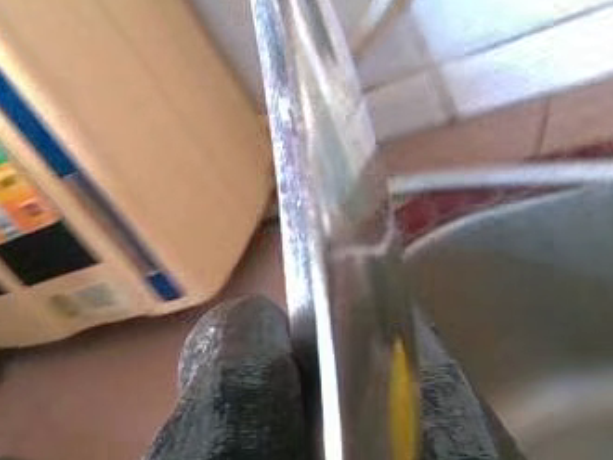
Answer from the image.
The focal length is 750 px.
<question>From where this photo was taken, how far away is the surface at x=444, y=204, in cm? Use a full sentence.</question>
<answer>The distance between the lens and the surface at x=444, y=204 is 40.1 centimeters.</answer>
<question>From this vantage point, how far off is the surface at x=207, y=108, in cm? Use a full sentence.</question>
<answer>In this image, the depth of the surface at x=207, y=108 is roughly 42.7 centimeters.</answer>
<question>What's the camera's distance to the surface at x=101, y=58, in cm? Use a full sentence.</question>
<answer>The surface at x=101, y=58 sits 36.8 centimeters from the camera.</answer>
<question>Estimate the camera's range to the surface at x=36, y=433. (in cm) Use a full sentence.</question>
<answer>The surface at x=36, y=433 sits 42.5 centimeters from the camera.</answer>
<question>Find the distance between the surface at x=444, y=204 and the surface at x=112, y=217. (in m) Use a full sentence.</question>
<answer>The straight-line distance between the surface at x=444, y=204 and the surface at x=112, y=217 is 0.173 meters.</answer>
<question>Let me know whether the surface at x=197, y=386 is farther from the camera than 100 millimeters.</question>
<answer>No.</answer>
